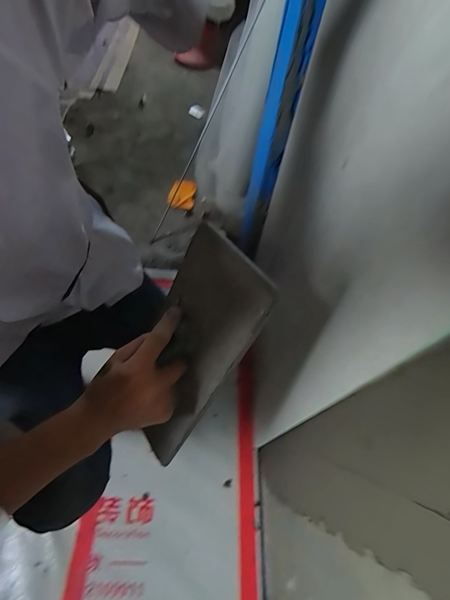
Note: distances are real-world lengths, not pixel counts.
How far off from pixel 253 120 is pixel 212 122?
0.218 m

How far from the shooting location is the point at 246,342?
32.9 cm

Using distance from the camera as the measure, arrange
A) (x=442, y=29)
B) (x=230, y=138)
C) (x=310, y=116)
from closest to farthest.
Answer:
(x=442, y=29), (x=310, y=116), (x=230, y=138)

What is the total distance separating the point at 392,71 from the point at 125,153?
4.887ft

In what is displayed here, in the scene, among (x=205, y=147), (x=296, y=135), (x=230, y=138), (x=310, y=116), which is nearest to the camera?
(x=310, y=116)

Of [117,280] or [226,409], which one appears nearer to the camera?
[117,280]

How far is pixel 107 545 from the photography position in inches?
27.83

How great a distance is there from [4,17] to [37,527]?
0.549 m

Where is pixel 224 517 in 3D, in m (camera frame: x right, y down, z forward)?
(-0.002, 0.527, 0.738)

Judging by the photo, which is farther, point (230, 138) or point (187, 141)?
point (187, 141)

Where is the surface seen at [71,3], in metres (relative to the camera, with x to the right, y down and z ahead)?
(-0.119, -0.230, 0.236)

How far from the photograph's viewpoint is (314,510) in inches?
18.54

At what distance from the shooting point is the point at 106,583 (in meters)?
0.675

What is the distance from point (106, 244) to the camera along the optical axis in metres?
0.592

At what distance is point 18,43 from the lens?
0.742ft

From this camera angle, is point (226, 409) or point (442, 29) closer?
point (442, 29)

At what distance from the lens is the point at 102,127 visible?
5.363 feet

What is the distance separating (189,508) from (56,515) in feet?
1.386

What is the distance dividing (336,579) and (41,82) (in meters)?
0.615

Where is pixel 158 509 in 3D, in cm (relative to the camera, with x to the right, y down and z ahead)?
(-16.3, 51.5, 74.7)

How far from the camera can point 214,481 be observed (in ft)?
2.599

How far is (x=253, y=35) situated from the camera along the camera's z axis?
32.17 inches

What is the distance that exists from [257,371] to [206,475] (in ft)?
1.031
